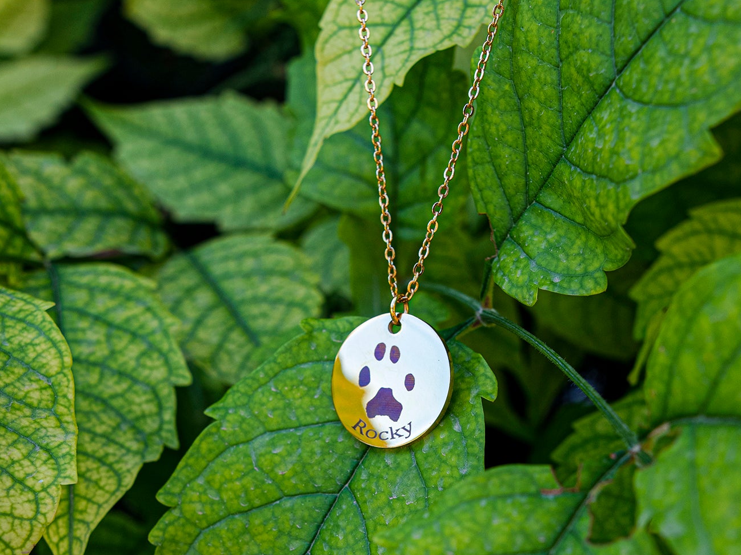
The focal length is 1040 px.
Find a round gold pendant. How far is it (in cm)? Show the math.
Location: (392, 382)
Edges: (372, 445), (411, 315)
Size in the image = √((411 - 372)² + (445 - 315)²) = 136 px
Physical size ≈ 2.1 cm
Distance from the camera = focal length × physical size / size in the image = 1040 × 2.1 / 136 = 16.1 cm
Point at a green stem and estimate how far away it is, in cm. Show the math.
Location: (547, 353)
Edges: (424, 282), (638, 440)
Size in the image = √((638 - 424)² + (440 - 282)²) = 266 px
Physical size ≈ 3.9 cm
Distance from the camera = focal length × physical size / size in the image = 1040 × 3.9 / 266 = 15.2 cm
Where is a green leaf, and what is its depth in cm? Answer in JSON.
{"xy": [108, 394], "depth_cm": 17.2}
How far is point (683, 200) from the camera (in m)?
0.209
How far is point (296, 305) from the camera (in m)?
0.201
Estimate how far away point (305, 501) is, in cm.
15.3
